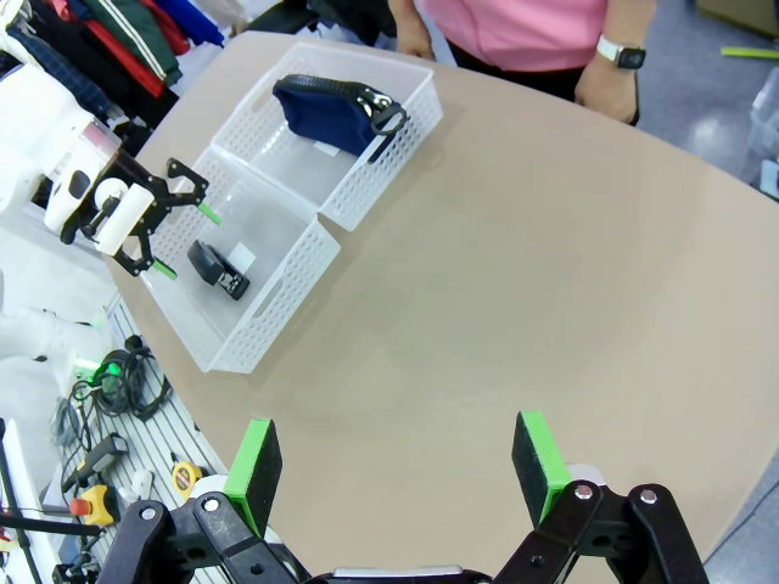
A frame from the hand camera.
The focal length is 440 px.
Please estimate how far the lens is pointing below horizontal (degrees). 58
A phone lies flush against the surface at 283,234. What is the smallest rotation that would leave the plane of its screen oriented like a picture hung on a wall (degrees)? 89
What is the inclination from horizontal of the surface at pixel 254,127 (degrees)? 79
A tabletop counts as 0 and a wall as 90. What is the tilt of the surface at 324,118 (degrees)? 72
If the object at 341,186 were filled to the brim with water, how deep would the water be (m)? 0.073
